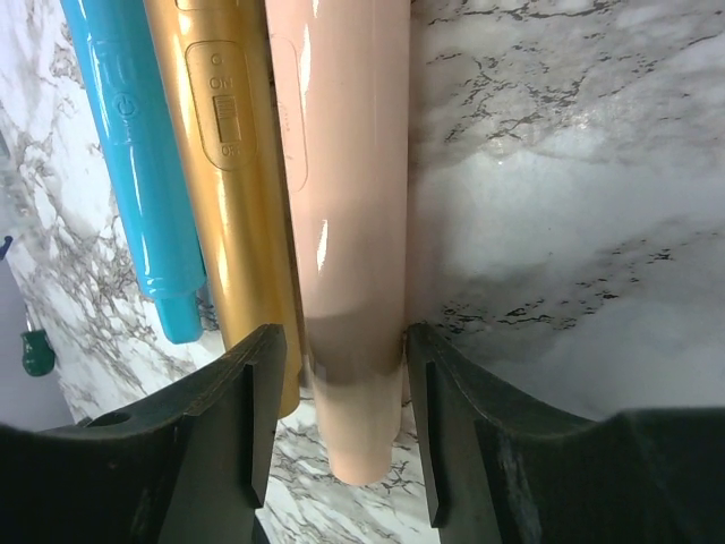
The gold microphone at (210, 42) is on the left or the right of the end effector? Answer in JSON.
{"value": "left"}
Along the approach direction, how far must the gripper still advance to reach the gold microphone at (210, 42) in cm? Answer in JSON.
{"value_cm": 5}
